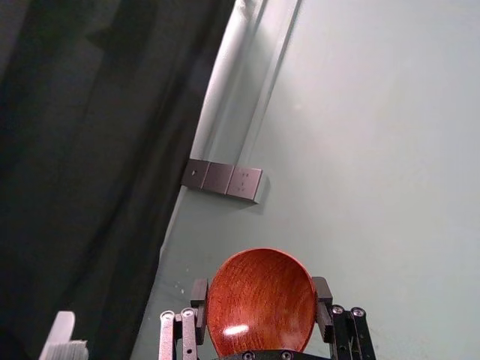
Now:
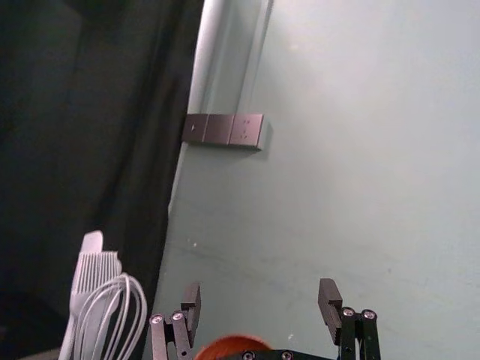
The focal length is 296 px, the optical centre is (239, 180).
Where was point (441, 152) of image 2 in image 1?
[433, 230]
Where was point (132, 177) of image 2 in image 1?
[127, 217]
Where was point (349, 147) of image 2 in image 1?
[343, 212]
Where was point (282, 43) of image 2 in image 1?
[286, 102]
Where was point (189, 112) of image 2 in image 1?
[191, 158]
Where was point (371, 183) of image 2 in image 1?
[362, 252]
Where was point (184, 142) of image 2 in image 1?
[183, 186]
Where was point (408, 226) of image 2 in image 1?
[397, 302]
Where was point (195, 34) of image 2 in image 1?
[205, 84]
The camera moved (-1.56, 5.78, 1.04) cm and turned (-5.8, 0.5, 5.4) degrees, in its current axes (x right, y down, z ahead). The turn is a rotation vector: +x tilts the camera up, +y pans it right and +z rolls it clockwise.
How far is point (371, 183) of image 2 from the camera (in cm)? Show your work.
Same point in image 1: (362, 252)
Lens distortion: small
With the camera's turn undone = (362, 252) rotated by (5.8, -0.5, -5.4) degrees = (362, 209)
Parallax in y = 209 - 183 = 26 px
Pixels from centre = 209 - 180 = 29 px
Depth = (focal length * move down - pixels from centre * move ahead) / parallax = (296 * 5.78 - 29 * 1.04) / 26 = (1710.88 - 30.16) / 26 = 1680.72 / 26 = 64.6 cm
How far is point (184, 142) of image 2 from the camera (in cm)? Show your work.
Same point in image 1: (183, 186)
Lens distortion: small
With the camera's turn undone = (183, 186) rotated by (5.8, -0.5, -5.4) degrees = (180, 161)
Parallax in y = 161 - 142 = 19 px
Pixels from centre = 161 - 180 = -19 px
Depth = (focal length * move down - pixels from centre * move ahead) / parallax = (296 * 5.78 - (-19) * 1.04) / 19 = (1710.88 - (-19.76)) / 19 = 1730.64 / 19 = 91.1 cm
